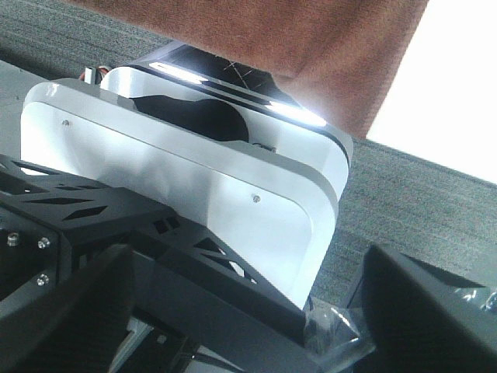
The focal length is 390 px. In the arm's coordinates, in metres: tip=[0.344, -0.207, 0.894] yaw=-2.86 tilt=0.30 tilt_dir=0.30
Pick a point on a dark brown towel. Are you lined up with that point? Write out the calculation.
Dark brown towel: pixel (331, 54)
Where the gripper would land: (310, 144)
Offset right in the picture ≈ 0.008 m
Offset up in the picture ≈ 0.056 m
Picture right, in the arm's axes = (cos(yaw), sin(yaw)) = (cos(-2.86), sin(-2.86)) = (-0.961, -0.278)
Picture up, in the arm's axes = (-sin(yaw), cos(yaw)) = (0.278, -0.961)
Move = offset right × picture right + offset up × picture up = 0.008 × (-0.961, -0.278) + 0.056 × (0.278, -0.961) = (0.008, -0.056) m
Goal = tip + move = (0.344, -0.207) + (0.008, -0.056) = (0.352, -0.263) m
Distance to move = √(0.008² + (-0.056)²) = 0.057 m
Lined up (within 0.02 m)? 0.057 ≥ 0.02, so no
